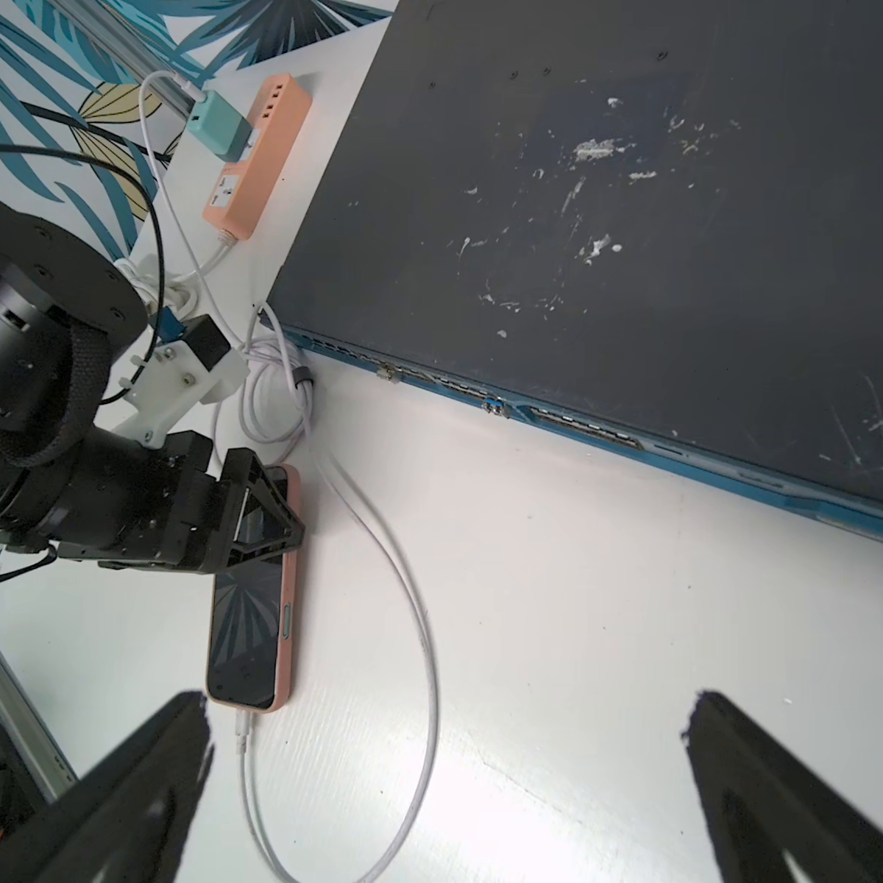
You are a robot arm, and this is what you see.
sideways alignment to the phone = 0.13 m to the left
the phone forward offset from the jaw tips along the gripper's pointing direction = 0.19 m
